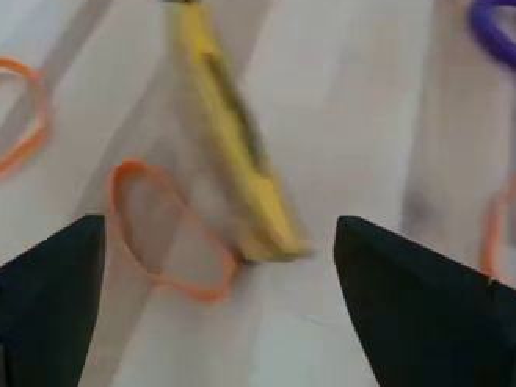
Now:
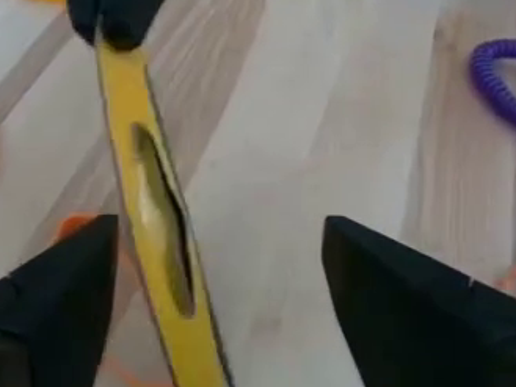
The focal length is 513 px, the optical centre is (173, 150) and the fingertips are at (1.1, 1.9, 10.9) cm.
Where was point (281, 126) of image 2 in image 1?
[299, 79]
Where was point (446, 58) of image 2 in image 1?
[447, 9]
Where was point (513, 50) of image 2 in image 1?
out of view
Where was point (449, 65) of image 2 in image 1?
[450, 15]
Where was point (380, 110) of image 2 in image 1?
[387, 60]
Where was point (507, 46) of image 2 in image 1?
out of view
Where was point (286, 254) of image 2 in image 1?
[309, 187]
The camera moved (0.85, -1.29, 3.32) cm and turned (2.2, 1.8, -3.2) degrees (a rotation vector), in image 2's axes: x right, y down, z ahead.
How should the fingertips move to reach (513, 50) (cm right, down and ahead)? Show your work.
In image 1: out of view, so can't triangulate
Estimated depth ≈ 26.6 cm
Right of the camera ≈ 17.8 cm
Down from the camera ≈ -5.2 cm
Offset = (right, down, depth) - fingertips = (17.8, -5.2, 26.6) - (1.1, 1.9, 10.9) = (16.7, -7.1, 15.7) cm
Between the fingers? no
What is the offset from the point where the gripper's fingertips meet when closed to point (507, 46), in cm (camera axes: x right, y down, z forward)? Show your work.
In image 1: out of view, so can't triangulate
Estimated depth ≈ 26.7 cm
Right of the camera ≈ 17.6 cm
Down from the camera ≈ -5.5 cm
Offset = (right, down, depth) - fingertips = (17.6, -5.5, 26.7) - (1.1, 1.9, 10.9) = (16.5, -7.4, 15.8) cm
Between the fingers? no
